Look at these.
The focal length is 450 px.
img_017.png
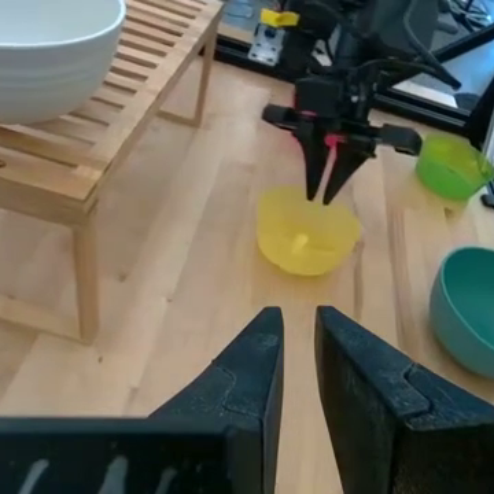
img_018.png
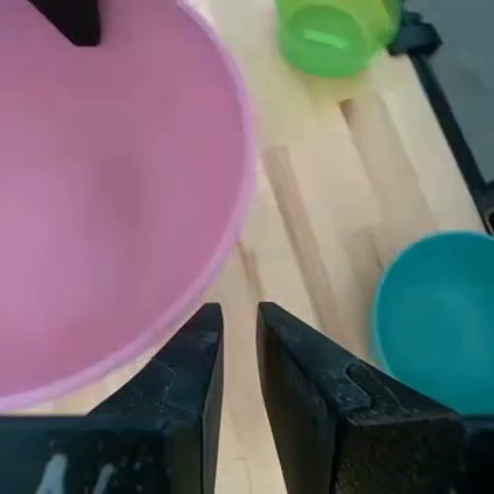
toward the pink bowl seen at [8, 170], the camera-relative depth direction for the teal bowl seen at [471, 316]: closer
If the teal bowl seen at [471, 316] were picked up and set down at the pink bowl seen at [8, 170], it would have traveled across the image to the left.
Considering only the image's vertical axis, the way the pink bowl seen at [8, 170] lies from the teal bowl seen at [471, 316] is up.
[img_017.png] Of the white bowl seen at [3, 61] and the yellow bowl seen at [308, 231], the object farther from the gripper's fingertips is the yellow bowl.
